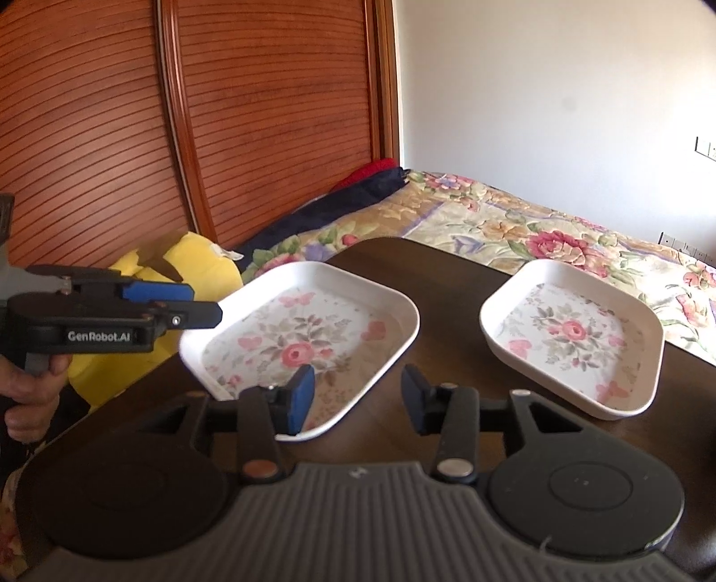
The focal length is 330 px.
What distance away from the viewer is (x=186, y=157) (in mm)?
629

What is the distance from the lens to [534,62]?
130.8cm

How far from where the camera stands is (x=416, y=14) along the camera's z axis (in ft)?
4.984

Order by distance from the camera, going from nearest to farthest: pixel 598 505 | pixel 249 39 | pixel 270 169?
pixel 598 505 < pixel 249 39 < pixel 270 169

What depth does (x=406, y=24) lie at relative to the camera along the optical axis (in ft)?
5.255

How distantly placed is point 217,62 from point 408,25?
66.51 inches

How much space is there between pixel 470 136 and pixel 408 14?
936mm

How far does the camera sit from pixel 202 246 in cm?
54.3

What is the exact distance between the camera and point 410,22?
5.177ft

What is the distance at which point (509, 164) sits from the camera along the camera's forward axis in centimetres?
175.8

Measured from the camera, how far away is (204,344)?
0.799 ft

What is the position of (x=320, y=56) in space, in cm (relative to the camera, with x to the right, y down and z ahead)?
(-12.2, -71.1, 79.9)

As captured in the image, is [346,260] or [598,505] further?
[346,260]

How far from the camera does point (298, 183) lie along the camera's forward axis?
941 millimetres

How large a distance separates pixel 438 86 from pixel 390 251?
1.936m

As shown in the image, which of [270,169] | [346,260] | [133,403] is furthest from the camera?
[270,169]

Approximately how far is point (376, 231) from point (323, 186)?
0.947 ft

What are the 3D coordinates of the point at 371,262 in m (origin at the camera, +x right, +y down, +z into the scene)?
(0.010, -0.033, 0.342)

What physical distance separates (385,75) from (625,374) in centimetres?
118.0

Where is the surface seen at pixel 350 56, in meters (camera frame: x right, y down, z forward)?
(-0.035, -0.780, 0.883)

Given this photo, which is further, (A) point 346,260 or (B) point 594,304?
(A) point 346,260

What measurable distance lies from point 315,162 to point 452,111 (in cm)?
132.6

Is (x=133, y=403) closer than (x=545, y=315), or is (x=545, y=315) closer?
(x=133, y=403)
